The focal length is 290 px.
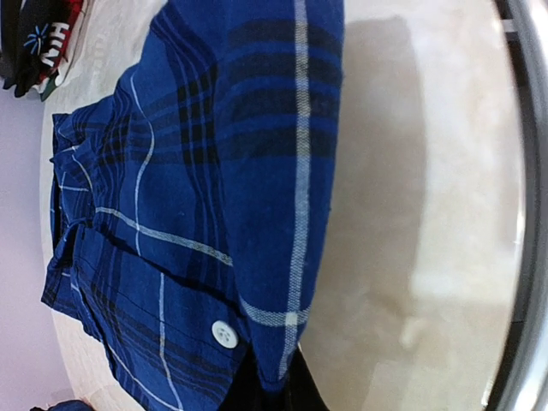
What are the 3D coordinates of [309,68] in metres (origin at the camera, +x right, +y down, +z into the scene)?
(0.009, -0.031, 0.063)

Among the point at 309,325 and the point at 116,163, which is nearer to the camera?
the point at 309,325

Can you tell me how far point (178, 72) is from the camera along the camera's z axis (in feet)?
0.39

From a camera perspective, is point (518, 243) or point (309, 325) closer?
point (518, 243)

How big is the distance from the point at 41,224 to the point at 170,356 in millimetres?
550

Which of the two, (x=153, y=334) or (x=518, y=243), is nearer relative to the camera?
(x=518, y=243)

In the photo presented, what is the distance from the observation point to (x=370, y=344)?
0.398 feet

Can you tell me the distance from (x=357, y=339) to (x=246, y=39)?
132 millimetres

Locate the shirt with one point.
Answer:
(215, 171)

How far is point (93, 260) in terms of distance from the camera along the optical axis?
0.576 feet

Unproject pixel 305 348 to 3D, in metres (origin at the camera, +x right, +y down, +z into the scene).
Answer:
(0.018, 0.079, 0.141)

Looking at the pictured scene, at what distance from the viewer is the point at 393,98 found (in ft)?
0.38

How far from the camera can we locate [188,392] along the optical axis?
0.412ft

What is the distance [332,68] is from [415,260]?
0.09 meters

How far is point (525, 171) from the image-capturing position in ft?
0.28

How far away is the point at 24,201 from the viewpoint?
45.9cm

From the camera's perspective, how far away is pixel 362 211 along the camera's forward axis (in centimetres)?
12.4

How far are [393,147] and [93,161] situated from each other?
23.3cm
